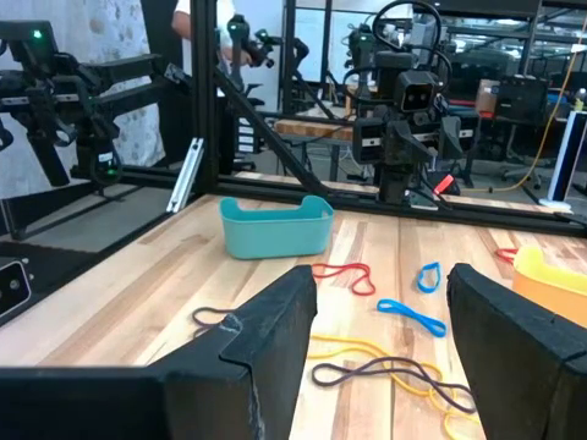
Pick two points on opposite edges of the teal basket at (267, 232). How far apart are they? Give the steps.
Actual size ~ 14.1 cm
Opposite edges: (224, 229), (332, 225)
Size in the image = sqrt((332 - 224)**2 + (229 - 225)**2) = 108 px
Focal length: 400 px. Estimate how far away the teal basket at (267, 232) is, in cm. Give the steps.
Distance from the camera = focal length * actual size / size in the image = 400 * 14.1 / 108 = 52.2 cm
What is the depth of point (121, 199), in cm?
70.4
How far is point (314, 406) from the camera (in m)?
0.313
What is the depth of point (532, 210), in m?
0.796
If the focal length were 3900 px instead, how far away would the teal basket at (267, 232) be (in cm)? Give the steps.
Distance from the camera = focal length * actual size / size in the image = 3900 * 14.1 / 108 = 509.2 cm
